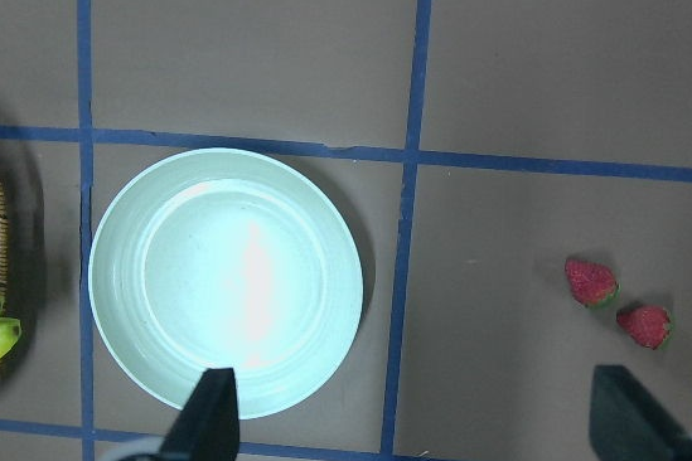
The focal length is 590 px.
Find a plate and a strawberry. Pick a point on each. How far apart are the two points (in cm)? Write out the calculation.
Plate: pixel (224, 263), depth ≈ 43.4 cm
Strawberry: pixel (594, 286), depth ≈ 40.4 cm
Gap in the image plane ≈ 26.1 cm
Depth gap = 43.4 − 40.4 = 3.0 cm
Distance = √(gap in the image plane² + depth gap²) = √(26.1² + 3.0²) = 26.3 cm
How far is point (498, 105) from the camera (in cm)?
41.2
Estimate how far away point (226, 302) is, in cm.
43.9
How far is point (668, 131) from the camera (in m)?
0.411
